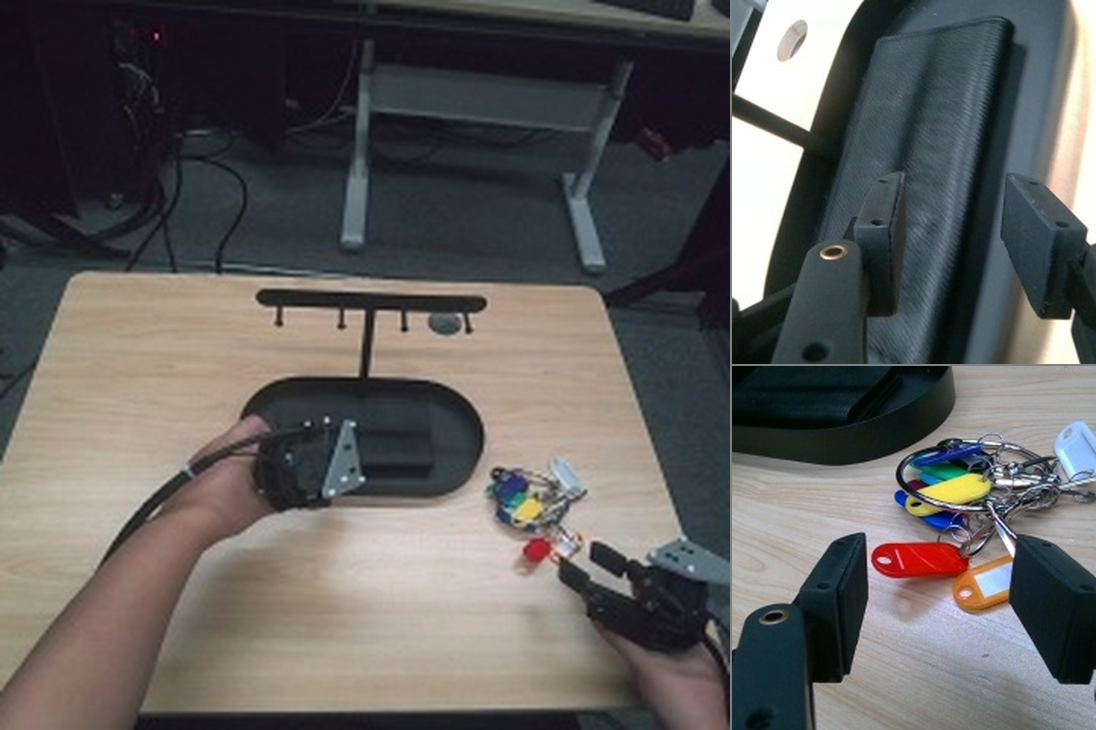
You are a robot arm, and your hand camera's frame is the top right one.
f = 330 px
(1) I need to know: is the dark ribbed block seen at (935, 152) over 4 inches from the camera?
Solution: yes
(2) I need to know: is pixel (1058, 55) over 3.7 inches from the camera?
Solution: yes
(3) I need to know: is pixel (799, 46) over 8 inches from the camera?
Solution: yes
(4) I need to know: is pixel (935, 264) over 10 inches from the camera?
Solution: no
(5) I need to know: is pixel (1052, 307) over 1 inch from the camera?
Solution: yes
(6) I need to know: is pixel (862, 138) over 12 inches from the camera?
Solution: no
